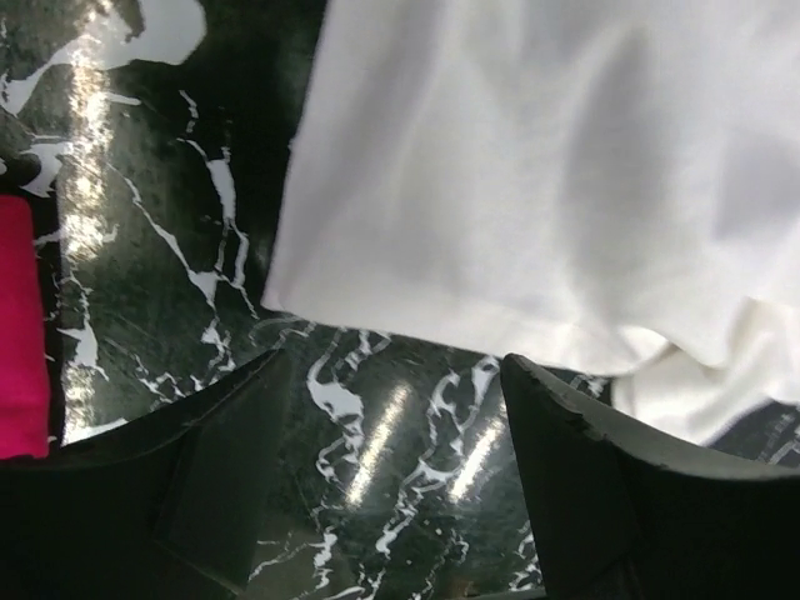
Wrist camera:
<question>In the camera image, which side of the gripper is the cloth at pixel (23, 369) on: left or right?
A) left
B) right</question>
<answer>A)</answer>
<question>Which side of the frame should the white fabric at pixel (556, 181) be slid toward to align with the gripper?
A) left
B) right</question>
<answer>A)</answer>
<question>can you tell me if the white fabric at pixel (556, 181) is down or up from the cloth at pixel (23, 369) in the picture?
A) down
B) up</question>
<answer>B)</answer>
